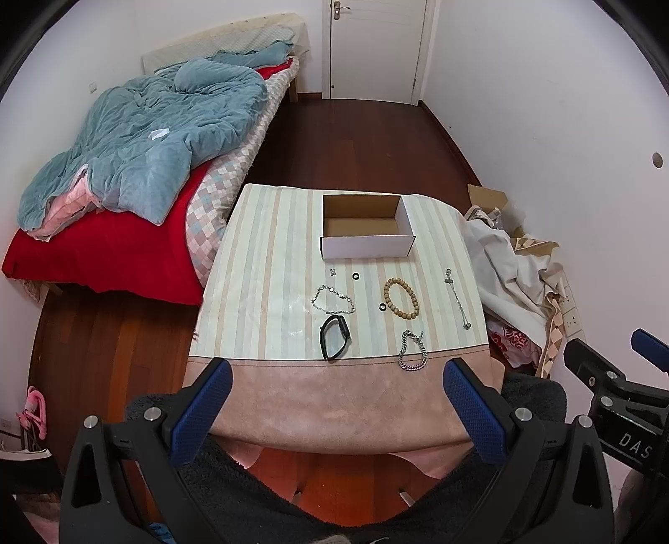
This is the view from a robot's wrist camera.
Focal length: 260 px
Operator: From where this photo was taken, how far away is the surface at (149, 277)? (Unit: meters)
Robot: about 0.63 meters
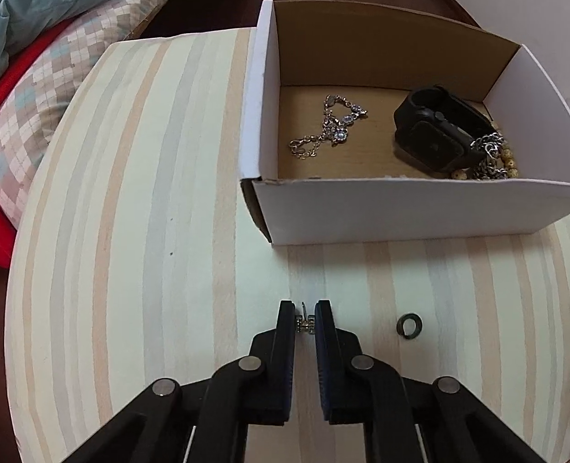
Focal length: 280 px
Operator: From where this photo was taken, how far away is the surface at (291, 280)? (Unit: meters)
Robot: about 0.14 meters
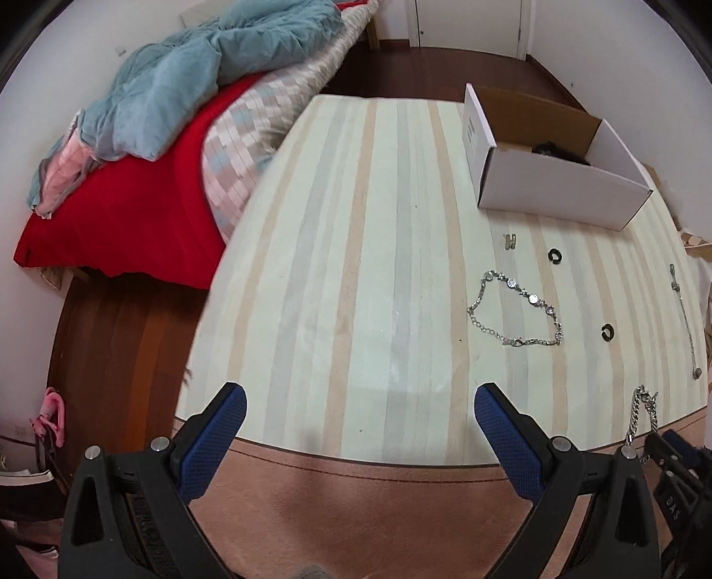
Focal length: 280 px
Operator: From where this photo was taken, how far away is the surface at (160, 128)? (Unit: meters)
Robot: about 0.26 meters
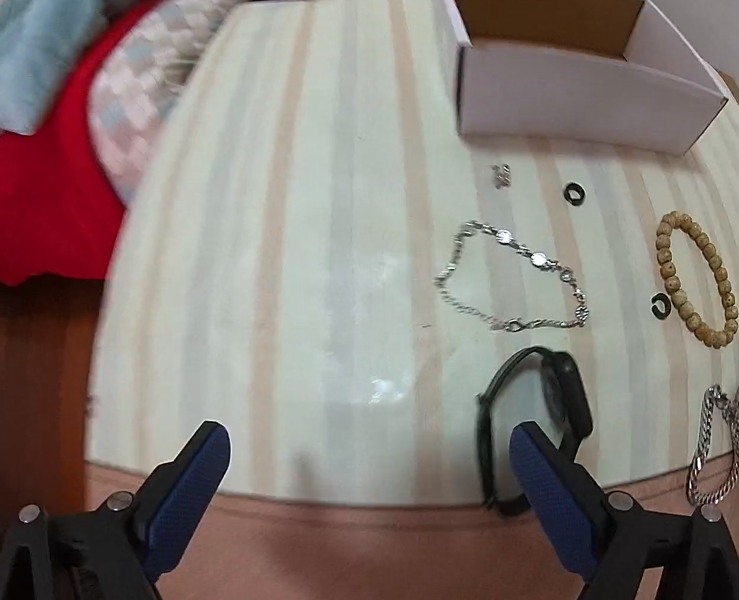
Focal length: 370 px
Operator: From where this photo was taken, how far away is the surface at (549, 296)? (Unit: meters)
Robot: about 0.17 meters
